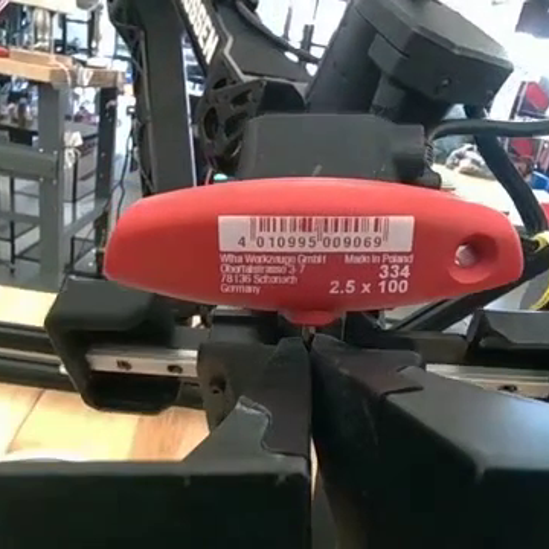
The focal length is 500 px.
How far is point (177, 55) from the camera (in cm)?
38.2
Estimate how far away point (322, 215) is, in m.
0.084
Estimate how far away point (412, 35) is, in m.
0.172
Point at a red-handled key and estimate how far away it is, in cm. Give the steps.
Pixel: (310, 252)
Opposite edges: (107, 251), (522, 251)
Span in pixels = 522 - 107 = 415 px
Real span: about 7.6 cm
Distance = focal length * real span / span in pixels = 500 * 7.6 / 415 = 9.2 cm
